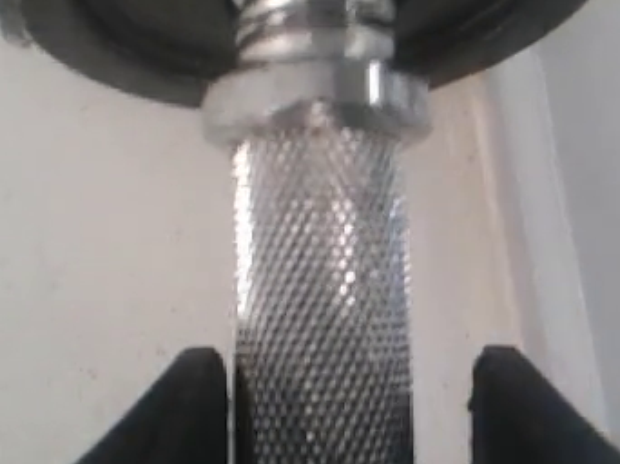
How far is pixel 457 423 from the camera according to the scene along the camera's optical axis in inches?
7.51

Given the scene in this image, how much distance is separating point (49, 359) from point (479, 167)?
0.100 m

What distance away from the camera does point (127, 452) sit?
0.086 m

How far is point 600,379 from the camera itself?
19.9cm

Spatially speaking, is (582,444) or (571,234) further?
(571,234)

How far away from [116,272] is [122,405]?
0.084 feet

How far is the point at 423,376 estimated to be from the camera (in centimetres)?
19.2

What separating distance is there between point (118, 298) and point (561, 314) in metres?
0.096

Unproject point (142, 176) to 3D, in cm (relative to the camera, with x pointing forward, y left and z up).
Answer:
(18.5, 3.5, 1.1)

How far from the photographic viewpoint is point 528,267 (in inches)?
7.86

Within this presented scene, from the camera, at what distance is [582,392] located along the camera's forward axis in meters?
0.198

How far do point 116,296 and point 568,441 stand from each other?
4.41 inches

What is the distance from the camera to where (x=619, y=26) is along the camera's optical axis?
0.710 feet

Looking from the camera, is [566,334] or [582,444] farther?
[566,334]

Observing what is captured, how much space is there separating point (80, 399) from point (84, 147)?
1.95 inches

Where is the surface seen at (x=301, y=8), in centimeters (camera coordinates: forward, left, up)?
(9.4, 0.1, 2.4)

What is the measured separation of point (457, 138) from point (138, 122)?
0.071m

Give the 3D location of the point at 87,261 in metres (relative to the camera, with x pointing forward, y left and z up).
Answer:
(0.179, 0.044, -0.006)

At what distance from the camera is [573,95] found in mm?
210

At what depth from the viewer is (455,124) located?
0.661 ft
